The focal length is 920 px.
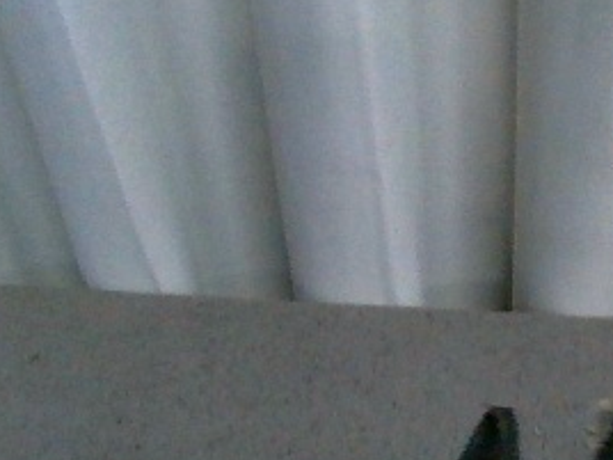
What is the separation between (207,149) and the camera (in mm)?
533

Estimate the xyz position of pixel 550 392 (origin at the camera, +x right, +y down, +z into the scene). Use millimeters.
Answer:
(125, 84, 457)

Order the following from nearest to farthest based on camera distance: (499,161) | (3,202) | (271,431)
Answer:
(271,431)
(499,161)
(3,202)

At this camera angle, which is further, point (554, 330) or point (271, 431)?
point (554, 330)

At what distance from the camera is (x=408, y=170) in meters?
0.494

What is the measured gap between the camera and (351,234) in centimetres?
50.5

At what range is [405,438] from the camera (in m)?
0.441

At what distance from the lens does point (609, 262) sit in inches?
18.86

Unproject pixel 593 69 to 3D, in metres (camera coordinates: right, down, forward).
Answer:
(0.133, -0.075, 0.413)

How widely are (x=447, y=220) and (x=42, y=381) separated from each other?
0.234 m

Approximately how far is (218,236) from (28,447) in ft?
0.537

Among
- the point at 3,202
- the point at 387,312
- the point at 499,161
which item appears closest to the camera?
the point at 499,161

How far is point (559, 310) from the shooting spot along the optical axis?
1.674 feet

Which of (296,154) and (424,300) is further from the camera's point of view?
(424,300)

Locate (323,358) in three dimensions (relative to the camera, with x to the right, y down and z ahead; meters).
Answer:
(0.010, 0.070, 0.502)

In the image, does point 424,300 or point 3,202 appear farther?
point 3,202

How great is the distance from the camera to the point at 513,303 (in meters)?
0.539

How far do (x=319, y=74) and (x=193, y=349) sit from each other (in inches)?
6.79

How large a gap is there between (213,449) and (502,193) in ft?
0.679

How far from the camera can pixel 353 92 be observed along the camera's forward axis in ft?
1.482

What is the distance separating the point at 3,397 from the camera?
49.9 cm

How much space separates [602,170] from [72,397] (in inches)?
11.62
